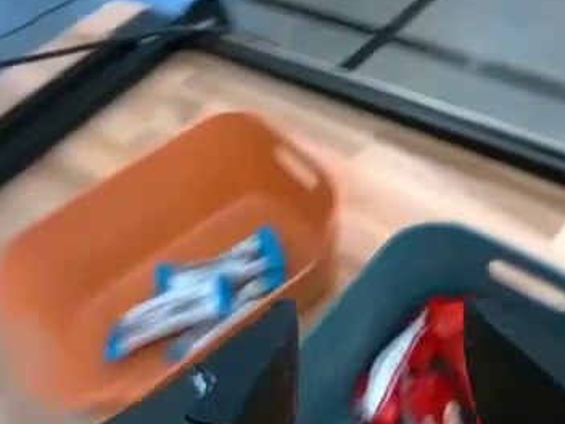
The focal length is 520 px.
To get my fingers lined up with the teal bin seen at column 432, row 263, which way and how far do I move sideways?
Around 4.0 centimeters right.
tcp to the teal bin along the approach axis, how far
Something like 18.4 centimeters.
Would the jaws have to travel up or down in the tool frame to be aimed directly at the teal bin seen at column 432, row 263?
It's down in the gripper's frame.
